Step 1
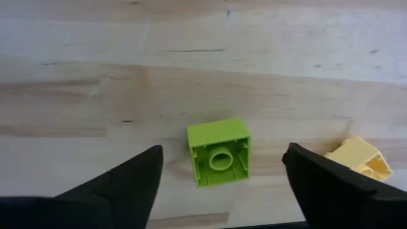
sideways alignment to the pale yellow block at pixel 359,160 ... right 8.9 centimetres
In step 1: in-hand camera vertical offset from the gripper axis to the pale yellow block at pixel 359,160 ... down 1.6 centimetres
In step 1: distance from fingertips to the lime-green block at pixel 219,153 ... 0.3 centimetres
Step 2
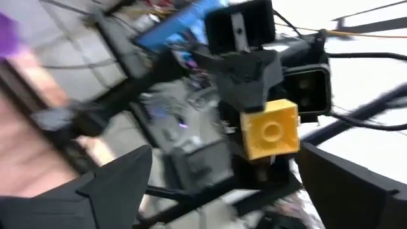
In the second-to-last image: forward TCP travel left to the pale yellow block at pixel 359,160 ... 1.8 centimetres
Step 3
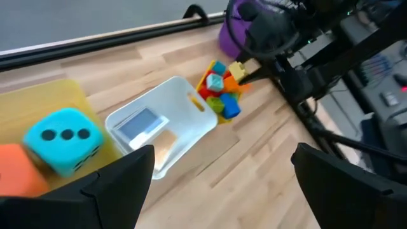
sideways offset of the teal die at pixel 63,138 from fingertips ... left 21.6 centimetres
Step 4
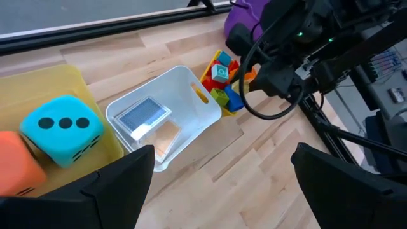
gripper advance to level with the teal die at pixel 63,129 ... 16.2 centimetres
